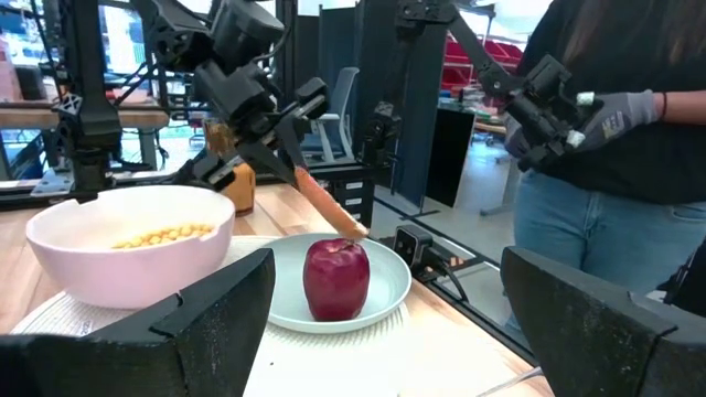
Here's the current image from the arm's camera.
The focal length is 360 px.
Any idea how wide the apple is?
1: 6 centimetres
2: 3 centimetres
Answer: 1
how far away is the bowl at x=116, y=279 from the camera in this shot
1: 13 centimetres
2: 31 centimetres
3: 20 centimetres
Answer: 2
